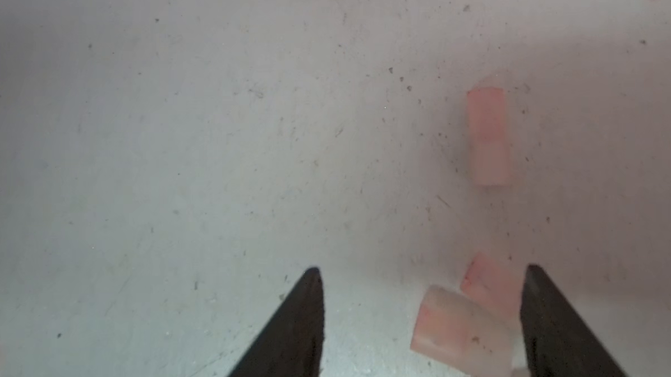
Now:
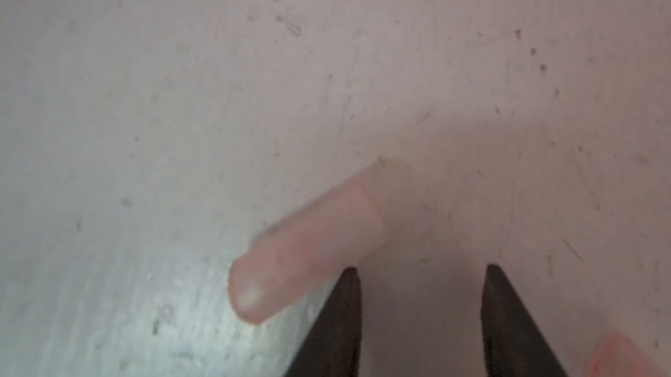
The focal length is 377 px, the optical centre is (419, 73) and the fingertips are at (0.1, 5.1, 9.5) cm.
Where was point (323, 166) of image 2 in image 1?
[282, 174]
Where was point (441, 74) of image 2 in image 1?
[346, 104]
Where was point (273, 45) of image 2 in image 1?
[248, 107]
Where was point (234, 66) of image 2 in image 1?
[228, 122]
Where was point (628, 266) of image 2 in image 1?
[482, 207]
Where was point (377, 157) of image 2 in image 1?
[313, 162]
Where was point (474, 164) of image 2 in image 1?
[372, 156]
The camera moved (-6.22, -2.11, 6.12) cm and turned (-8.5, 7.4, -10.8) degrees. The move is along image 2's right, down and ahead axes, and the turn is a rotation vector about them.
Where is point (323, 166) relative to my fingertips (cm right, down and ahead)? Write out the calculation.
In image 1: (282, 174)
Lens distortion: small
With the camera's turn undone = (282, 174) rotated by (8.5, -7.4, 10.8) degrees = (216, 88)
Shift in x = 216 - 323 = -107 px
Pixels from centre = 216 - 419 = -203 px
Depth = (focal length * move right - pixels from centre * move ahead) / shift = (377 * (-6.22) - (-203) * 6.12) / (-107) = (-2344.94 - (-1242.36)) / (-107) = -1102.58 / (-107) = 10.3 cm
Right of the camera = (x - centre x) * depth / focal length = (323 - 419) * 10.3 / 377 = -2.6 cm
Down from the camera = (y - centre y) * depth / focal length = (166 - 73) * 10.3 / 377 = 2.5 cm
From the fingertips = (right, down, depth) - fingertips = (-2.6, 2.5, 10.3) - (0.1, 5.1, 9.5) = (-2.7, -2.6, 0.8) cm
Between the fingers? no
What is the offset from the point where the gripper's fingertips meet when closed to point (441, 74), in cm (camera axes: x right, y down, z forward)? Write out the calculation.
In image 1: (346, 104)
Lens distortion: small
With the camera's turn undone = (346, 104) rotated by (8.5, -7.4, 10.8) degrees = (295, 29)
Shift in x = 295 - 441 = -146 px
Pixels from centre = 295 - 419 = -124 px
Depth = (focal length * move right - pixels from centre * move ahead) / shift = (377 * (-6.22) - (-124) * 6.12) / (-146) = (-2344.94 - (-758.88)) / (-146) = -1586.06 / (-146) = 10.9 cm
Right of the camera = (x - centre x) * depth / focal length = (441 - 419) * 10.9 / 377 = 0.6 cm
Down from the camera = (y - centre y) * depth / focal length = (74 - 73) * 10.9 / 377 = 0.0 cm
From the fingertips = (right, down, depth) - fingertips = (0.6, 0.0, 10.9) - (0.1, 5.1, 9.5) = (0.5, -5.1, 1.4) cm
Between the fingers? no
